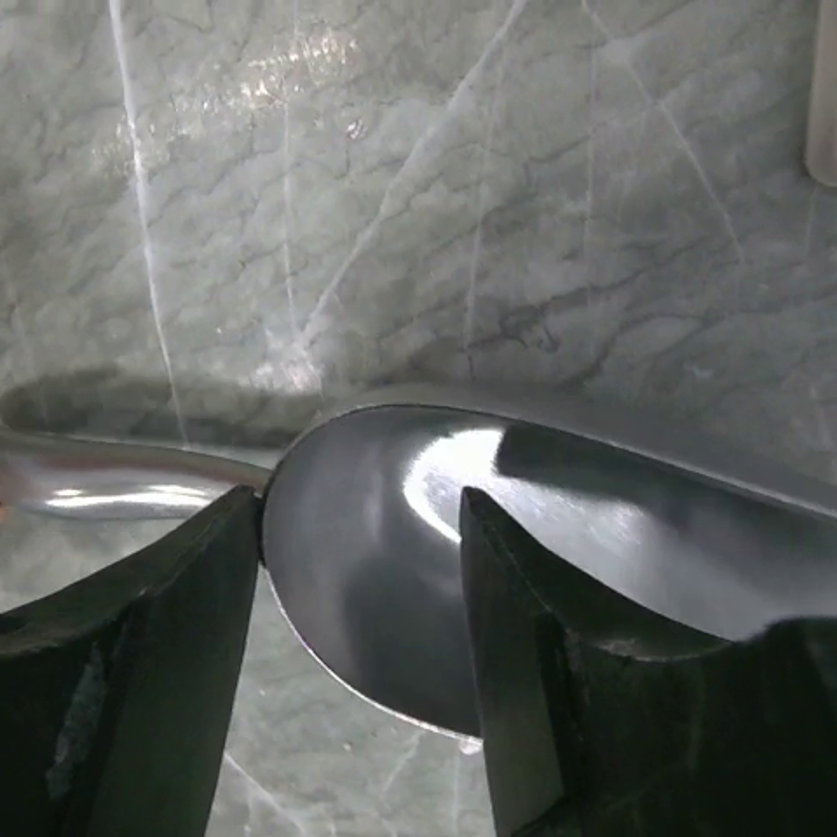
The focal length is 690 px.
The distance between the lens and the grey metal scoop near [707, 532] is 6.0 inches.
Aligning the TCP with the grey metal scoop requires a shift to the right.
